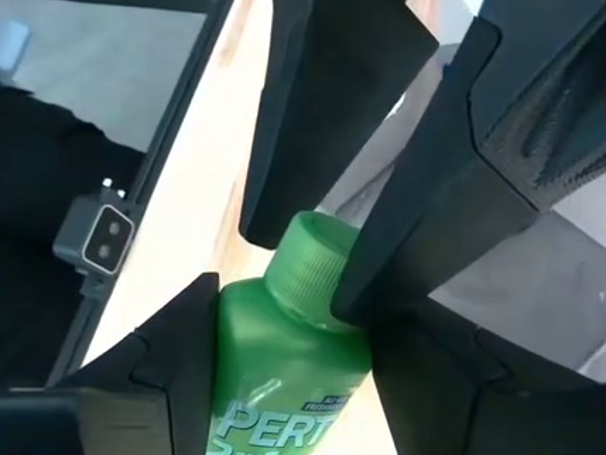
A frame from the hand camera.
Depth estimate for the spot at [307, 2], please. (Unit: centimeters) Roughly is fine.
10 centimeters
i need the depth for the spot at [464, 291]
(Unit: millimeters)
314 millimeters
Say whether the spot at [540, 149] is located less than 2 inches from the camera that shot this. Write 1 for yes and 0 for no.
0
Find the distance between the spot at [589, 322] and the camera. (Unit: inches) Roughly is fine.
12 inches
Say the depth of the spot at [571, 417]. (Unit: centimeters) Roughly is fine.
5 centimeters
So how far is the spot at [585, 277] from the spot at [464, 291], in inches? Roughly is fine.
3 inches
